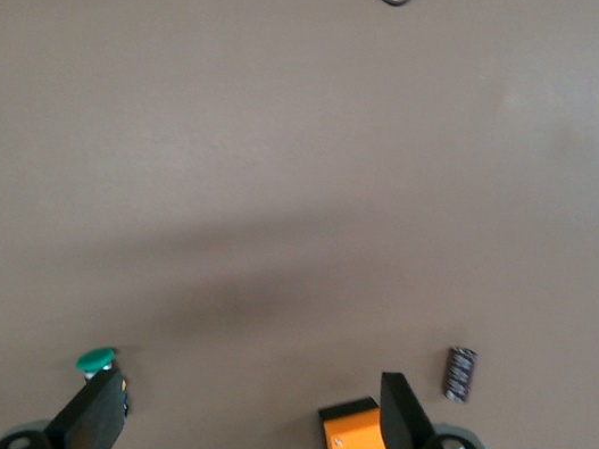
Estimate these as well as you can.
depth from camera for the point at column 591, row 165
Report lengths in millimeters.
I'd say 579 mm.
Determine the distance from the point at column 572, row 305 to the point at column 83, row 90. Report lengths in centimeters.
65.6 cm or so.
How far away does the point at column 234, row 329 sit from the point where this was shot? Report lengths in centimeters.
Close to 50.8 cm.
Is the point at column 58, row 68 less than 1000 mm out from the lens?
Yes.
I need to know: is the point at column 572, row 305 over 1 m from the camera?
No.
